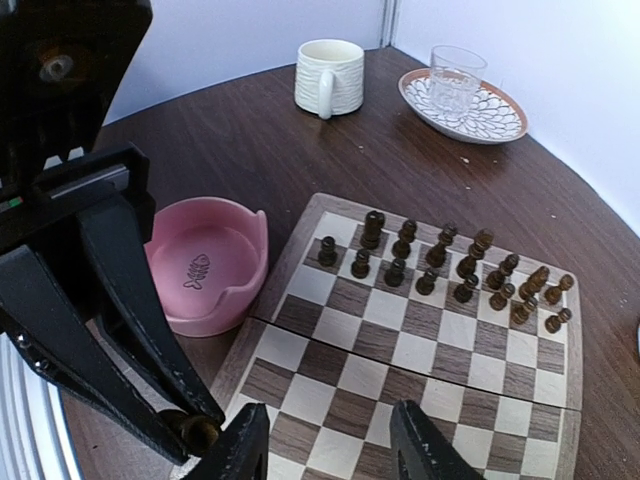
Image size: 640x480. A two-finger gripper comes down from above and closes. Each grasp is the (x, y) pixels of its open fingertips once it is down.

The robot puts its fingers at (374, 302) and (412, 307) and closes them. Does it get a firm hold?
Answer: No

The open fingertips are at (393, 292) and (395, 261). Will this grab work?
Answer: Yes

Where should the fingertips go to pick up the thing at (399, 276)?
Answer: [[364, 263], [424, 291]]

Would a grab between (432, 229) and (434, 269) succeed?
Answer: Yes

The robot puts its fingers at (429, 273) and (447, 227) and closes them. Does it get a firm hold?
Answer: Yes

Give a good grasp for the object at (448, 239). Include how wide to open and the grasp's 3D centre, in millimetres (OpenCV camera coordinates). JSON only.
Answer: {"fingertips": [[431, 239], [450, 260]], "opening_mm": 25, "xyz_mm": [98, 10, 277]}

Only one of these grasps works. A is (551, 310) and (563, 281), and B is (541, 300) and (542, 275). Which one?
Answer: A

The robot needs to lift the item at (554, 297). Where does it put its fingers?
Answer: [[543, 279], [565, 307]]

